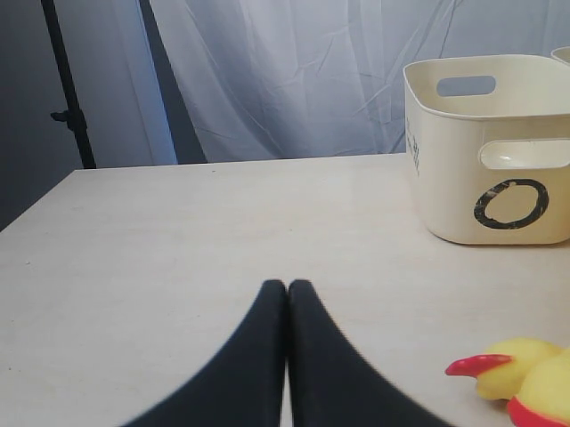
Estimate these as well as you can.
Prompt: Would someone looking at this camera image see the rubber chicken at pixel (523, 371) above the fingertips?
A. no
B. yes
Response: A

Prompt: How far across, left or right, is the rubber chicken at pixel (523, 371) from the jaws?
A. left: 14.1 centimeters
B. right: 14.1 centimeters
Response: B

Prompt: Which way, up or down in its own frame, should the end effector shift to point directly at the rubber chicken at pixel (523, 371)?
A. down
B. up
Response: A

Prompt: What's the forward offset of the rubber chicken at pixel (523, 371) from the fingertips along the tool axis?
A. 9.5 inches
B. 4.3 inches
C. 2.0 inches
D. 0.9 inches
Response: B

